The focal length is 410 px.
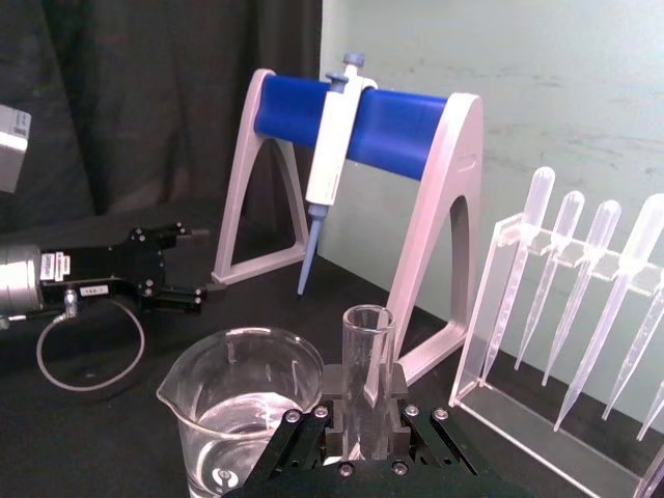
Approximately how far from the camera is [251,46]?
0.798 metres

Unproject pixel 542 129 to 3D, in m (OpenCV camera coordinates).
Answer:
(0.338, -0.194, 0.651)

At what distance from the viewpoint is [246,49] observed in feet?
2.610

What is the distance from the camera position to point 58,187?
69.0 centimetres

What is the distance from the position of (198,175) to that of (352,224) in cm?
38.8

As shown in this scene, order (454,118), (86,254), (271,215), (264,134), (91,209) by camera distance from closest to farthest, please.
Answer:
(454,118) → (86,254) → (264,134) → (91,209) → (271,215)

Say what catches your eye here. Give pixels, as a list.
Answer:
- water-filled beaker [244, 404]

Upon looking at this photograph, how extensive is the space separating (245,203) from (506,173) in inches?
22.15

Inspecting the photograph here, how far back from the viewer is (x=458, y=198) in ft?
1.181

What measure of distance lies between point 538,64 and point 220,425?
66.5cm

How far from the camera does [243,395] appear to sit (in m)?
0.306

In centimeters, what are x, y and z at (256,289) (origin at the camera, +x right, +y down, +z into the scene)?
(-10.4, 5.6, 56.9)

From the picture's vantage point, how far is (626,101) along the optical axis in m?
0.565

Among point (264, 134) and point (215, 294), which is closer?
point (215, 294)

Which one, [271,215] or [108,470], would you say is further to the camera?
[271,215]

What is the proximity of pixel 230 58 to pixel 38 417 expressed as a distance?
677mm

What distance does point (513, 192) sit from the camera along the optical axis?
72.2cm

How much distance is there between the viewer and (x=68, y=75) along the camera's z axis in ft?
2.112
